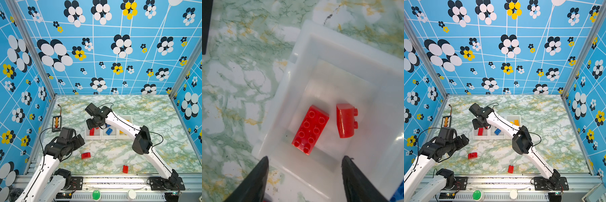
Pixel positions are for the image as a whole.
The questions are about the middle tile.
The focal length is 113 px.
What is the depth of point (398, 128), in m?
0.095
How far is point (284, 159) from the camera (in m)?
0.165
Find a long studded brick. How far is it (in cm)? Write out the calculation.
Pixel: (309, 129)
Edges: (300, 150), (321, 109)
Span in pixels = sqrt((321 - 300)**2 + (150 - 109)**2) = 46 px
Physical span ~ 6.6 cm
Distance from the camera = focal length * physical span / span in pixels = 113 * 6.6 / 46 = 16.2 cm
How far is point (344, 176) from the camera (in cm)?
8.6
